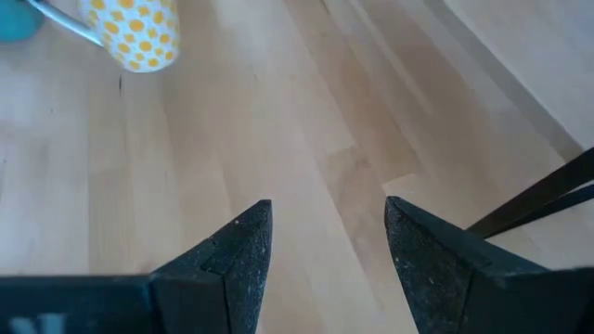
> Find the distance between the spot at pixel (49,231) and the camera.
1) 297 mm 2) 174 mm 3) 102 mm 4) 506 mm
1)
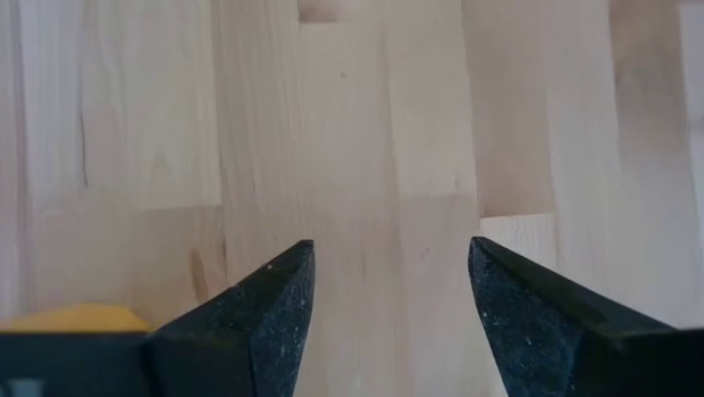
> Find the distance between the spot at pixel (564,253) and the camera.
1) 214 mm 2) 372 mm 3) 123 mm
1)
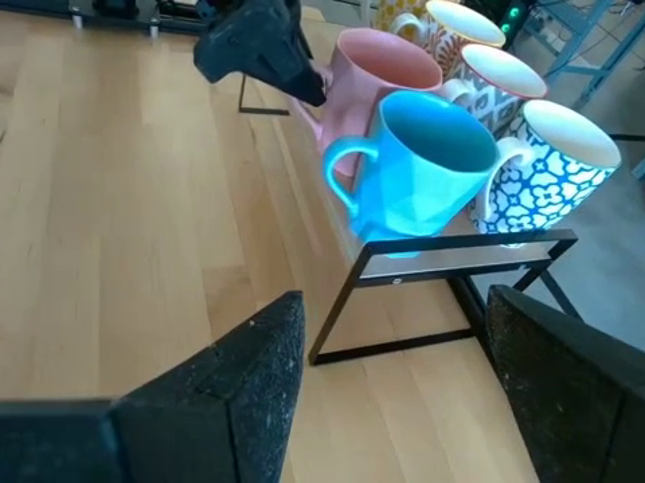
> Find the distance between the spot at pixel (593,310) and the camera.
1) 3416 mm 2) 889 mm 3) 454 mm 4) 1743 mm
4)
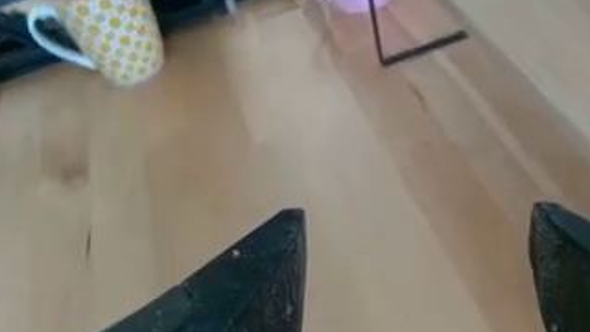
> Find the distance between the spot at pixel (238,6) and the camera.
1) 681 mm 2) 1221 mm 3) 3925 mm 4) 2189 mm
1)
